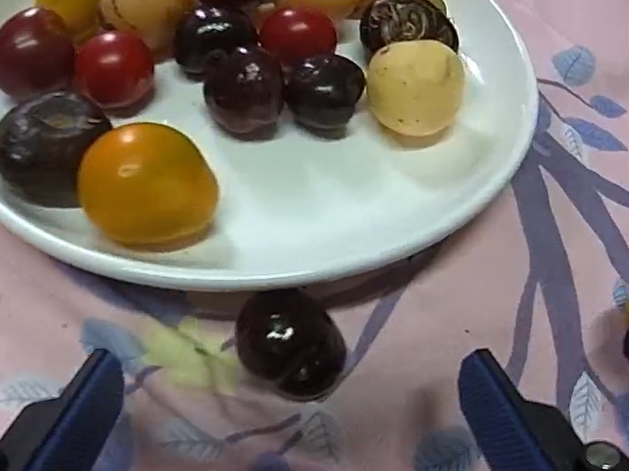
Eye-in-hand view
Does the dark plum measure less than 0.8 inches from side to side?
=> No.
The dark plum — depth?
=> Around 4.9 inches.
depth from camera for the white plate
=> Around 5.6 inches.
